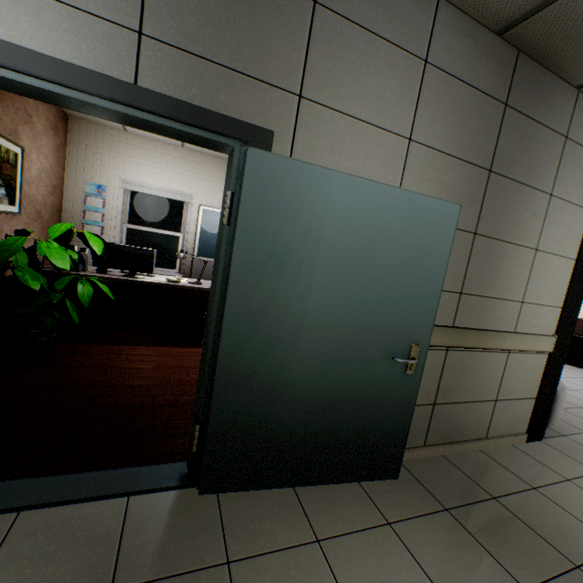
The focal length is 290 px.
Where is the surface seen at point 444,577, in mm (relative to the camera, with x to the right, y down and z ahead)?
(813, 1517, 1544)

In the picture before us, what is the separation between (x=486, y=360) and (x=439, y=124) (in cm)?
205

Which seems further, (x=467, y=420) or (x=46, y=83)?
(x=467, y=420)

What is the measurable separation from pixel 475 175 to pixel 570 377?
256 inches

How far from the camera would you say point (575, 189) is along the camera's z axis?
8.82 ft

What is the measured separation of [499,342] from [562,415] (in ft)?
8.61

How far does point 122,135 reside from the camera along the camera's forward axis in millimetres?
5500

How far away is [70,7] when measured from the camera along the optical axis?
1248 mm

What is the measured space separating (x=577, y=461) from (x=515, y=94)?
347 cm

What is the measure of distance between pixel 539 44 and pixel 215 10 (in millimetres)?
2251

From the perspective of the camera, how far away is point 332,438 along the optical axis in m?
1.96

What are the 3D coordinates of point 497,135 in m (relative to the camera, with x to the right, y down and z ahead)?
(1.58, -1.20, 2.24)

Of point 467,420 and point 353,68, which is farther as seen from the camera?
point 467,420

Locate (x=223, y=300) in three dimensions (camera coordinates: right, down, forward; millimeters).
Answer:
(-388, 49, 1667)

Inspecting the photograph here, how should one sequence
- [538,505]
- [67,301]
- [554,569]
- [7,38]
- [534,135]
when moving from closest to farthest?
[7,38] → [554,569] → [538,505] → [534,135] → [67,301]

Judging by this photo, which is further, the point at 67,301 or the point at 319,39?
the point at 67,301

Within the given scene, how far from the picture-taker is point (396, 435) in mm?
2113

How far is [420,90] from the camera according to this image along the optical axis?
1929 mm

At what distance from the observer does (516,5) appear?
181 centimetres

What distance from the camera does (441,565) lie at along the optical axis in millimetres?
1610

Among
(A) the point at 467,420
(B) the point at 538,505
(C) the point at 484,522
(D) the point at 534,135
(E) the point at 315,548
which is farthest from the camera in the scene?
(A) the point at 467,420

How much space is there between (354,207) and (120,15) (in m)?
1.43

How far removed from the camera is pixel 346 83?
68.5 inches
